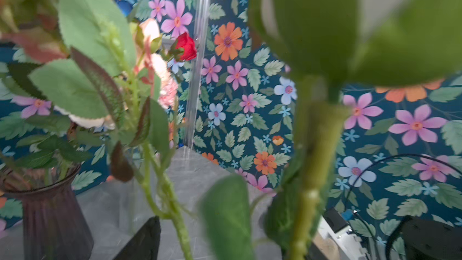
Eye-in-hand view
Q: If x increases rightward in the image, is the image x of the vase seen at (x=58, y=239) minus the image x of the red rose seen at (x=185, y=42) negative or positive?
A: Negative
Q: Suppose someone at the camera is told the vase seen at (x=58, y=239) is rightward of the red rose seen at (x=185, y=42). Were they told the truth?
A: No
